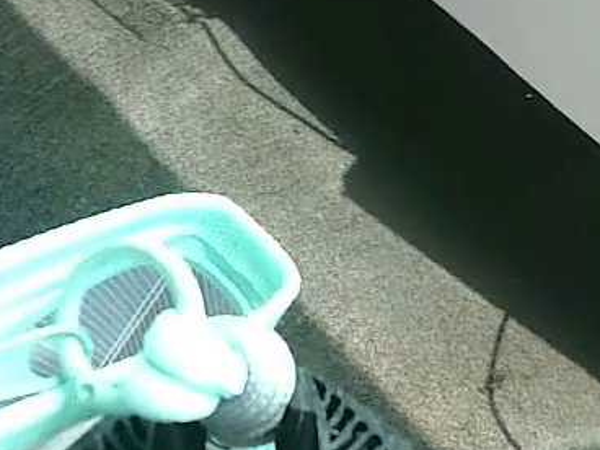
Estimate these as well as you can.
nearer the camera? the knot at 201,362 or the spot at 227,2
knot at 201,362
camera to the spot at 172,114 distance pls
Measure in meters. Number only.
0.366
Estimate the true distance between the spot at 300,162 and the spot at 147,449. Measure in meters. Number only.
0.273
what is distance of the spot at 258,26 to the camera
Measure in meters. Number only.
0.396
